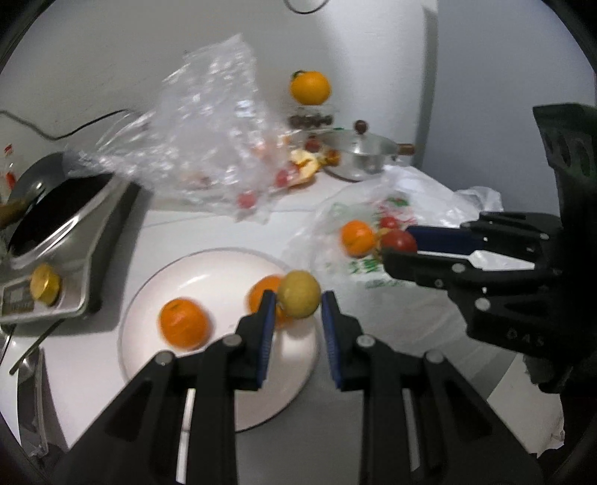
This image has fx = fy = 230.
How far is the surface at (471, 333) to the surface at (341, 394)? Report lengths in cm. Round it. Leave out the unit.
12
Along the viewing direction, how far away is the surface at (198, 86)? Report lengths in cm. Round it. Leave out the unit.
23
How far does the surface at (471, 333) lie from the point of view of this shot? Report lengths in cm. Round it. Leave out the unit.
7
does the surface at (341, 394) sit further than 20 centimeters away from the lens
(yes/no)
No
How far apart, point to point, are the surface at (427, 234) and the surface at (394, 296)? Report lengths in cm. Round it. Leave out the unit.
10
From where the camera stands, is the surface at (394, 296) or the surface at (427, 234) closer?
surface at (427, 234)
